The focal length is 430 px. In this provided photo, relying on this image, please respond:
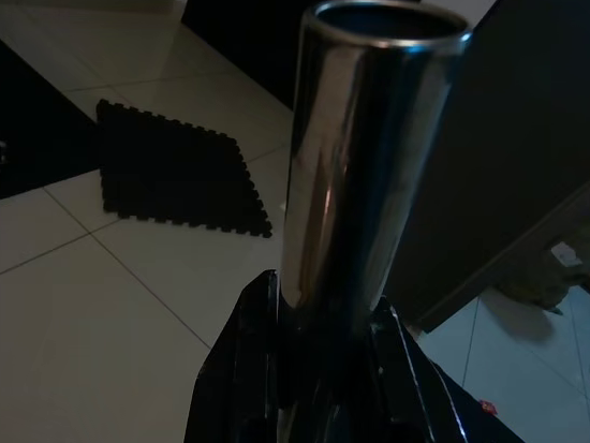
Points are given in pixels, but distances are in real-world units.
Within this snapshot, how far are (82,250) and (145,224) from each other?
0.175 meters

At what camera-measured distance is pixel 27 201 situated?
2.987ft

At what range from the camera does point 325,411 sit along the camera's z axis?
0.275 ft

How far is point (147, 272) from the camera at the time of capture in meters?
0.945

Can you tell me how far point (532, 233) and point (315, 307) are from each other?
3.794 ft

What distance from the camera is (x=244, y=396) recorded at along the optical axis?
0.062 meters

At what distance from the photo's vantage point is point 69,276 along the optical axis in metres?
0.846

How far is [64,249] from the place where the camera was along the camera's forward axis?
87.9cm

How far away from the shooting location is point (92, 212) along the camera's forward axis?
38.60 inches

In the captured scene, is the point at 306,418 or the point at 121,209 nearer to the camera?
the point at 306,418

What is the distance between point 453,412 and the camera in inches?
2.54

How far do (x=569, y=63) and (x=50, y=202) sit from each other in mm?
1152

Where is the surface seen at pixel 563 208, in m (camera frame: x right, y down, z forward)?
(0.622, -0.029, 1.018)

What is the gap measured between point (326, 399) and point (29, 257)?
0.921 meters

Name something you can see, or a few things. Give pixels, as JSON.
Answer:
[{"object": "long metal handle", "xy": [362, 189]}]

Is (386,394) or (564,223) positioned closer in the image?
(386,394)

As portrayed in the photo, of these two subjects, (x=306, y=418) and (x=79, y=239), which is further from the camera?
(x=79, y=239)

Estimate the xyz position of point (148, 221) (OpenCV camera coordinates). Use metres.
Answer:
(-0.365, 0.000, 1.053)
